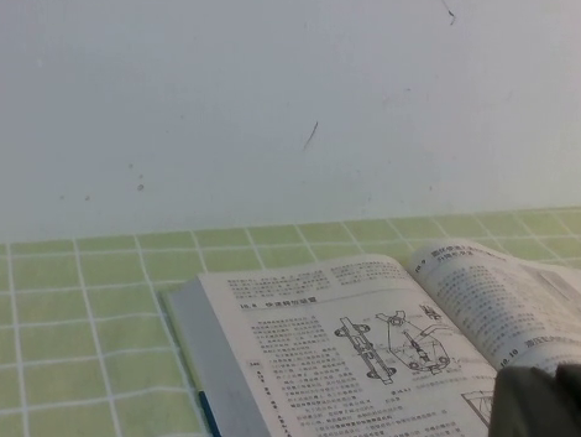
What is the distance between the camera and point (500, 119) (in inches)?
28.66

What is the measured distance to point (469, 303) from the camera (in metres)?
0.556

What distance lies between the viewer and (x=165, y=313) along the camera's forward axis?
525 mm

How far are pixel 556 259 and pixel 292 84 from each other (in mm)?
298

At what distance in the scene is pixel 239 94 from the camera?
0.596 metres

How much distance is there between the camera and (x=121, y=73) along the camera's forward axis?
21.47 inches

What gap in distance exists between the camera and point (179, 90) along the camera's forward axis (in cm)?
57.2

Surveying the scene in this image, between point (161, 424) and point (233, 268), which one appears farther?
point (233, 268)

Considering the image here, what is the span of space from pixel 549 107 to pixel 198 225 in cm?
36.5

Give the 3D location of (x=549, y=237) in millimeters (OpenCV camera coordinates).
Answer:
(251, 18, 741)

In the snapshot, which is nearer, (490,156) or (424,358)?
(424,358)

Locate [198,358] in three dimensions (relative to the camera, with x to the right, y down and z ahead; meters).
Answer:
(-0.060, 0.091, 0.482)

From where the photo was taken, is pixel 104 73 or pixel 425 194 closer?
pixel 104 73

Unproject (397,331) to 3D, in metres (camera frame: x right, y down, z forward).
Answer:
(0.074, 0.078, 0.519)

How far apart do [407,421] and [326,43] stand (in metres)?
0.310

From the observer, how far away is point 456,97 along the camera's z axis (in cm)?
69.1

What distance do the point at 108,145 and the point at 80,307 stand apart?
0.131 m

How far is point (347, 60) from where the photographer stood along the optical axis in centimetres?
62.2

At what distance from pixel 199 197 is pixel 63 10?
7.60 inches

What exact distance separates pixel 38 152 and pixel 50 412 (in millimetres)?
212

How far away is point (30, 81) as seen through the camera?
1.707ft
